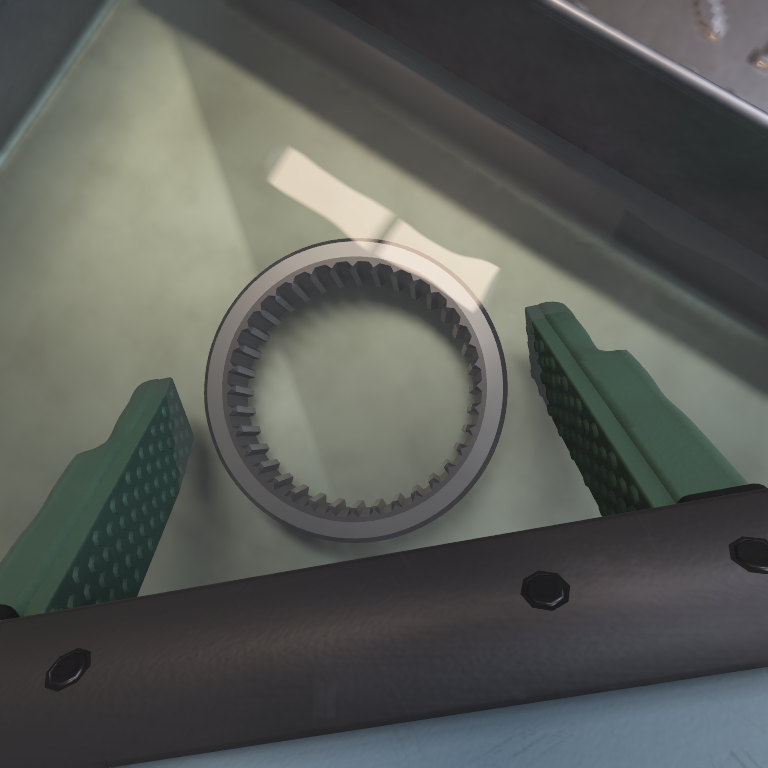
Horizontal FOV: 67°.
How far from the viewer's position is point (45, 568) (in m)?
0.094

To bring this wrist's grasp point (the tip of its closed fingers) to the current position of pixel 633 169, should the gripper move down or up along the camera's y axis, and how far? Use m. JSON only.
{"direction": "up", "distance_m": 0.047}

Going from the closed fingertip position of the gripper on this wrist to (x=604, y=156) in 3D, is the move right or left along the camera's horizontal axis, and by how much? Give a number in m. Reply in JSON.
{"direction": "right", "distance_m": 0.059}

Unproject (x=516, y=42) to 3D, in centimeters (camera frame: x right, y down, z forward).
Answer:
(2.7, -7.0, 11.8)

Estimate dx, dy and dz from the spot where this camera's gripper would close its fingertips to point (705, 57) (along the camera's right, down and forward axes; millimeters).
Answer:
(109, -101, 30)

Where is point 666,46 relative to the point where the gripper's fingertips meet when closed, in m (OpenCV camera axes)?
(0.098, -0.105, 0.031)

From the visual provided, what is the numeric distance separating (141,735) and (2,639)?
2.6 centimetres

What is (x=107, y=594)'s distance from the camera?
10.4 cm

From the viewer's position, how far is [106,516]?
108 millimetres

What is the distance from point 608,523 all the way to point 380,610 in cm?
2.7

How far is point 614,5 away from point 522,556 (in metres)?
0.196

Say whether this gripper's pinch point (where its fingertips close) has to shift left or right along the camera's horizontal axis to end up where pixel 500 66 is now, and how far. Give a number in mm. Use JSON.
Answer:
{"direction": "right", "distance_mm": 34}

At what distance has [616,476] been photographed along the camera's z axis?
0.095 meters

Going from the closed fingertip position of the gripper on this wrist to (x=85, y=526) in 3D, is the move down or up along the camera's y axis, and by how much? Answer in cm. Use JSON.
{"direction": "down", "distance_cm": 2.8}

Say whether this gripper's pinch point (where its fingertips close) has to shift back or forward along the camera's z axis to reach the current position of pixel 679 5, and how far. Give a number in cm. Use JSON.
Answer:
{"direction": "forward", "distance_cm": 3.1}

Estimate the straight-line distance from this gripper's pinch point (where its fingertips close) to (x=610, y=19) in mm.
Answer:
144

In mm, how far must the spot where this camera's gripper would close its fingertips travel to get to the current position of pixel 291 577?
90

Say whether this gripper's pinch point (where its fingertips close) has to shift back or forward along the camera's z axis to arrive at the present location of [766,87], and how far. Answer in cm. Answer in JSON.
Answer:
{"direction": "forward", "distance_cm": 2.7}

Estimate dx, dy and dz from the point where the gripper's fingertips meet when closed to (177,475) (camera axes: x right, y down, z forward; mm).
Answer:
(-42, 24, -14)

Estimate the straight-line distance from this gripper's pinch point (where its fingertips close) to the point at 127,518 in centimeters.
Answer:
6.5
